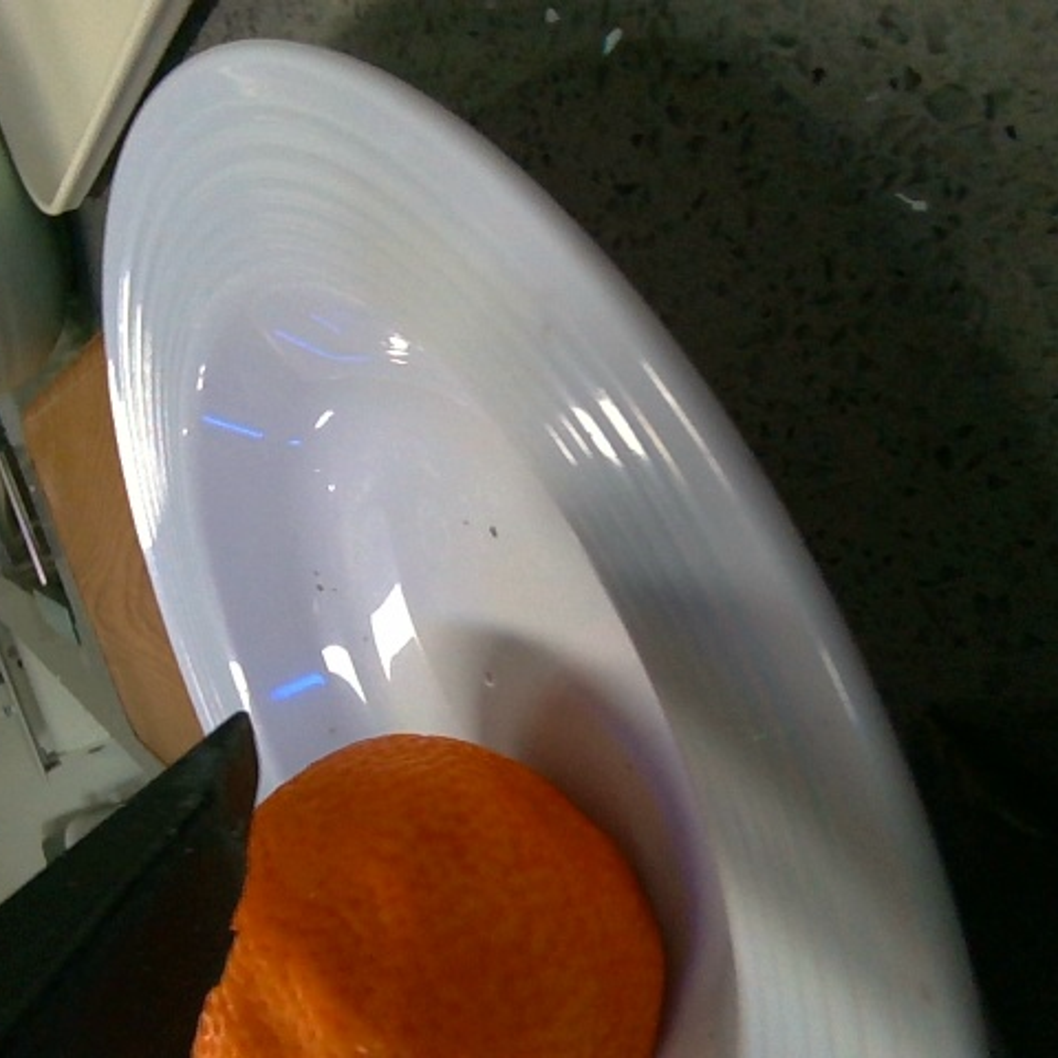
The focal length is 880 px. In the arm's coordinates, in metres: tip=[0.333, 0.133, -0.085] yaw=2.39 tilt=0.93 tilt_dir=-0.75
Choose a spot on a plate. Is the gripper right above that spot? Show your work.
Plate: pixel (444, 494)
Spot straight below the gripper: (747, 641)
Error right in the image ≈ -0.060 m
Error up in the image ≈ -0.002 m
Image right, in the arm's axes = (cos(yaw), sin(yaw)) = (cos(2.39), sin(2.39)) = (-0.731, 0.683)
Image up, in the arm's axes = (-sin(yaw), cos(yaw)) = (-0.683, -0.731)
Move = error right × image right + error up × image up = -0.060 × (-0.731, 0.683) + (-0.002) × (-0.683, -0.731) = (0.045, -0.040) m
Target = tip + move = (0.333, 0.133) + (0.045, -0.040) = (0.378, 0.093) m
Distance to move = √(0.045² + (-0.040)²) = 0.060 m
Lined up (within 0.02 m)? 0.060 ≥ 0.02, so no
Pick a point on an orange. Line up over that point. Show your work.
Orange: pixel (435, 909)
Spot straight below the gripper: (747, 641)
Error right in the image ≈ -0.010 m
Error up in the image ≈ -0.031 m
Image right, in the arm's axes = (cos(yaw), sin(yaw)) = (cos(2.39), sin(2.39)) = (-0.731, 0.683)
Image up, in the arm's axes = (-sin(yaw), cos(yaw)) = (-0.683, -0.731)
Move = error right × image right + error up × image up = -0.010 × (-0.731, 0.683) + (-0.031) × (-0.683, -0.731) = (0.028, 0.016) m
Target = tip + move = (0.333, 0.133) + (0.028, 0.016) = (0.361, 0.149) m
Distance to move = √(0.028² + 0.016²) = 0.032 m
Lined up already (within 0.02 m)? 0.032 ≥ 0.02, so no
